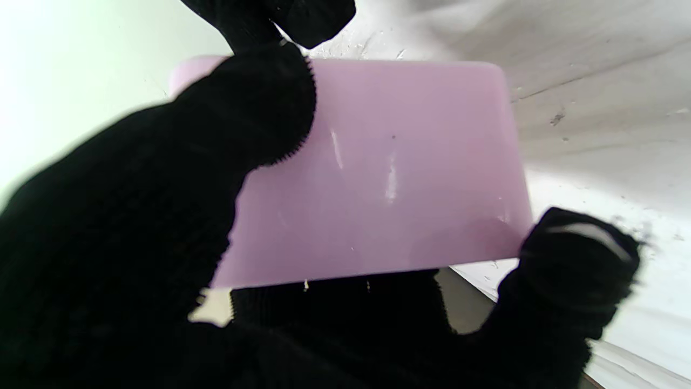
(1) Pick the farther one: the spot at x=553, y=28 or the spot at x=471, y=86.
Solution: the spot at x=553, y=28
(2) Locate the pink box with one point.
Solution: x=388, y=178
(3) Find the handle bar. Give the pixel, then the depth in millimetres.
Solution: not in view
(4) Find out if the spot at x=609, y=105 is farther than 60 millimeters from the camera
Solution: yep
